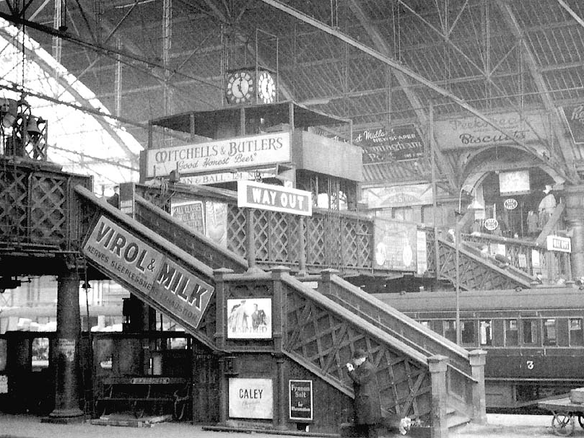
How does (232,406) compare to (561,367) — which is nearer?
(232,406)

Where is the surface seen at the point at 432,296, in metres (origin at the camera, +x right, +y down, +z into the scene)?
(4.19, 2.32, 22.83)

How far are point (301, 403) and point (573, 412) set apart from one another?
5028 mm

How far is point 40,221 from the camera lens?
666 inches

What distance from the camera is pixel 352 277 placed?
26.0m

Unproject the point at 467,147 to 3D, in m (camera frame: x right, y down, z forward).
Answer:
(9.99, -4.07, 43.66)

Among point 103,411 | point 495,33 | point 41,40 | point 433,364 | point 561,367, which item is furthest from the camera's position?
point 41,40

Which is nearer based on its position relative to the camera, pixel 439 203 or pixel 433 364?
pixel 433 364

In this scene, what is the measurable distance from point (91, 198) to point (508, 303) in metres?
11.7

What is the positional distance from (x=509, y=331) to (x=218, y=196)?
351 inches

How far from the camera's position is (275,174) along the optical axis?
23.3m

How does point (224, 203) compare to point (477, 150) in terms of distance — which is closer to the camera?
point (224, 203)

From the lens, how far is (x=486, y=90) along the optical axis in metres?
39.6

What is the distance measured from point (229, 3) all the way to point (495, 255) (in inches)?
688

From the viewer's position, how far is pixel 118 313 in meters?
43.3

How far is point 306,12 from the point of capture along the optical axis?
38465 millimetres

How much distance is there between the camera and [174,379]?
1633cm

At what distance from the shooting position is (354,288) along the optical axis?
18366 millimetres

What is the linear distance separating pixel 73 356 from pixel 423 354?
7.66 m

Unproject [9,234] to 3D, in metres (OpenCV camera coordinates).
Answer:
(-5.99, 0.34, 16.33)

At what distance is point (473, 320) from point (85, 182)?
11376 millimetres

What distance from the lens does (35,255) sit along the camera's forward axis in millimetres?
16769

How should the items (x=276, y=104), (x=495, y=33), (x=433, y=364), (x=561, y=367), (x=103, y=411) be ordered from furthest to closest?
(x=495, y=33), (x=276, y=104), (x=561, y=367), (x=103, y=411), (x=433, y=364)
